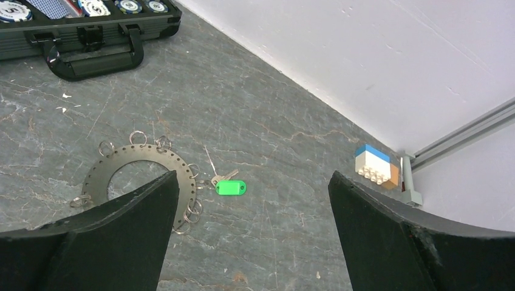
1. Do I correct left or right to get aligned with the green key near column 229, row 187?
left
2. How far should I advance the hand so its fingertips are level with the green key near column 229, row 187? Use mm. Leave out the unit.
120
